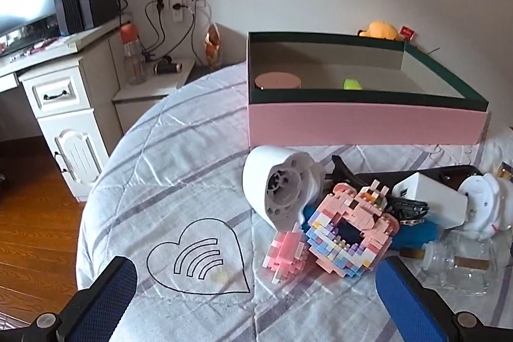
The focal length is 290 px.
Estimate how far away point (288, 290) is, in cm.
16.1
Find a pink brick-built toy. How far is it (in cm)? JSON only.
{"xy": [350, 233], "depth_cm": 16.6}
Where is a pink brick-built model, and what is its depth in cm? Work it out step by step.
Pixel: (285, 259)
Endpoints: (262, 264), (306, 243)
Size in the image = sqrt((306 - 262)^2 + (264 - 243)^2) = 49 px
Real size: about 2.9 cm
Distance = focal length * real size / size in the image = 290 * 2.9 / 49 = 17.2 cm
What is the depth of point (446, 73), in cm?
32.4
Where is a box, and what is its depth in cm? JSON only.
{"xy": [410, 99], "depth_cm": 24.8}
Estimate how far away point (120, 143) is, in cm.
29.5
